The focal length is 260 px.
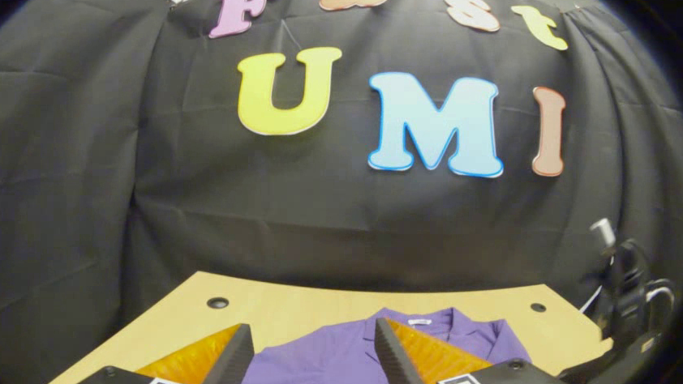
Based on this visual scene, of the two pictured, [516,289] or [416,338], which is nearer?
[416,338]

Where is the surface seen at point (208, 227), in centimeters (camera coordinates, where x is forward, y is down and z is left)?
(77.1, 13.2, 44.2)

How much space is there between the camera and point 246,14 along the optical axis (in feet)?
2.641

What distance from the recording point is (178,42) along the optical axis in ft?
2.762

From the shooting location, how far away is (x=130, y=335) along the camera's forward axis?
302 millimetres

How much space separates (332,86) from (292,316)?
732mm

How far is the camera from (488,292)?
65.0cm

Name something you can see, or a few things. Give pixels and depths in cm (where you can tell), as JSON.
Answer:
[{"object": "cable", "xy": [630, 299]}, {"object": "table", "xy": [281, 307], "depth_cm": 54.7}]

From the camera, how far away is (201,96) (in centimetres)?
81.1

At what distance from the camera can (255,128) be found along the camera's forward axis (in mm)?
764

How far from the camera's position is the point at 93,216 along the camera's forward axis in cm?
62.9

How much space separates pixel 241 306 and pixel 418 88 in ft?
2.676

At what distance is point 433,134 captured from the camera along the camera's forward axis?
671 millimetres

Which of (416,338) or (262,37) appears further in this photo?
(262,37)

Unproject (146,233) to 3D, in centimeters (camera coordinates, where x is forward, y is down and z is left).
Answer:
(82.4, 18.9, 80.0)

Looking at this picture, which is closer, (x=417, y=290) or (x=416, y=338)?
(x=416, y=338)

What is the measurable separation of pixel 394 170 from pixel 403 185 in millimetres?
51

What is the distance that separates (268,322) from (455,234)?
0.557 meters
